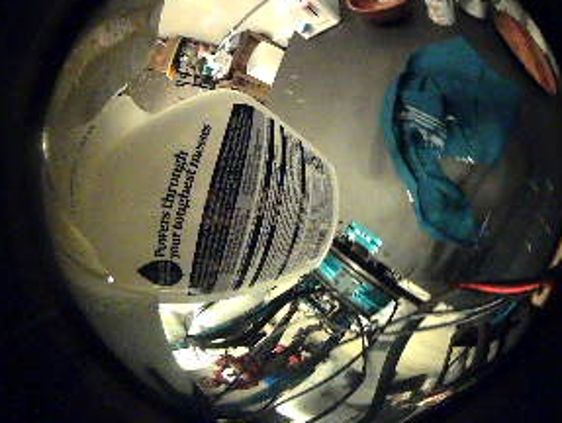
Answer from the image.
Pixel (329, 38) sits 241 millimetres from the camera.
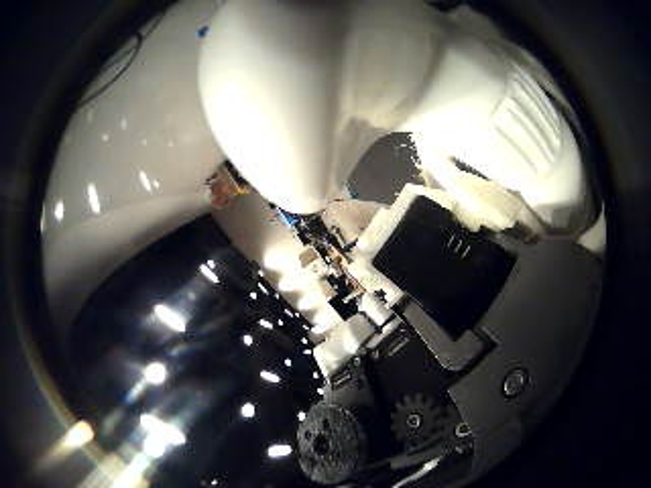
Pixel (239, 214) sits 5120 millimetres from the camera.
